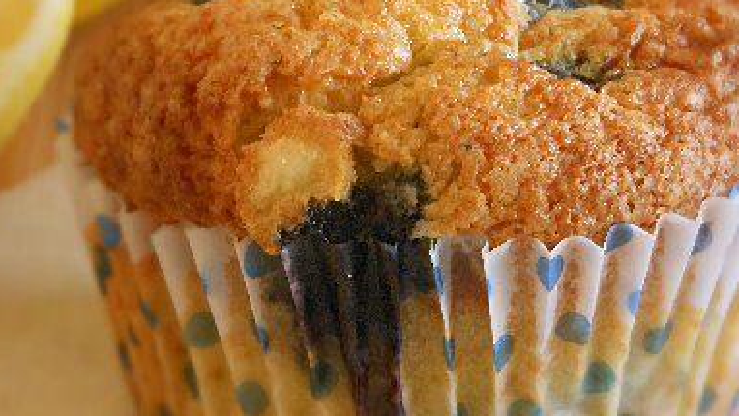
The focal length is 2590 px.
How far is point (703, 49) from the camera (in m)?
0.246
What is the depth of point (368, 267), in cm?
22.9
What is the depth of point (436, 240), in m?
0.227
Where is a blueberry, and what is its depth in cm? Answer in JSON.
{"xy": [366, 211], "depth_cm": 22.9}
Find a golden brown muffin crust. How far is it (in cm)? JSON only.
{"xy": [447, 91], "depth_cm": 23.2}
